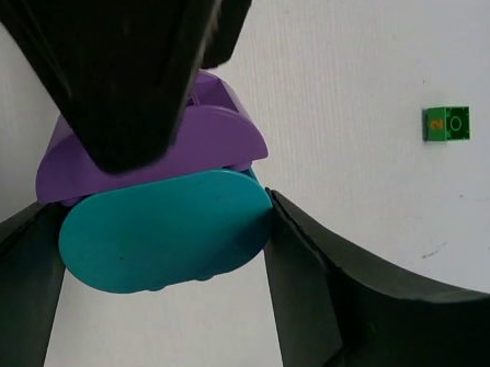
[request] Someone faces the lens and wants the purple lego near (216, 137). Starting from the small green brick near (445, 123), which way should they reach, their right or left?
[reply] Right
[request] If a depth cutoff kept only the closer of the small green brick near (445, 123) and the purple lego near (216, 137), would the small green brick near (445, 123) be cut out?
[reply] Yes
[request] If this photo were rotated 90 degrees counterclockwise, would the small green brick near (445, 123) end up nearer the top or bottom?
[reply] Top
